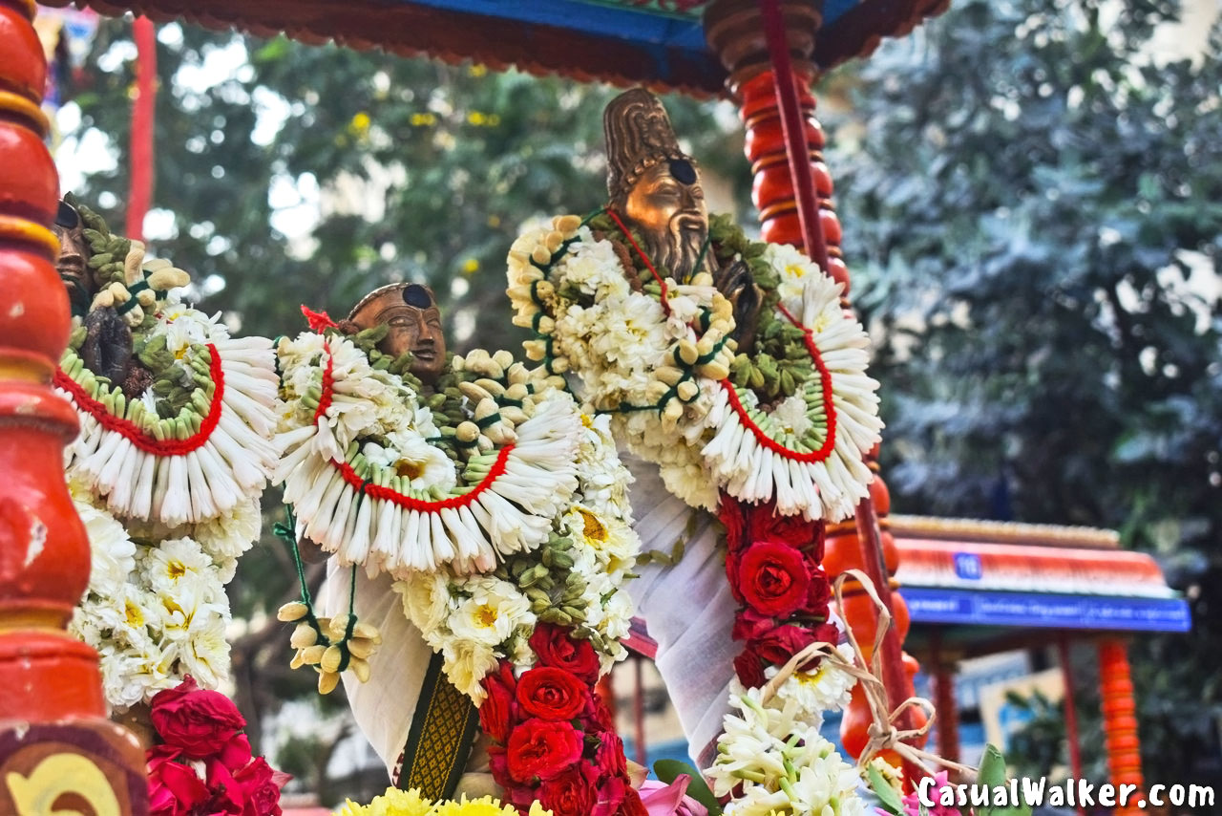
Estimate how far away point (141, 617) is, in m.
1.895
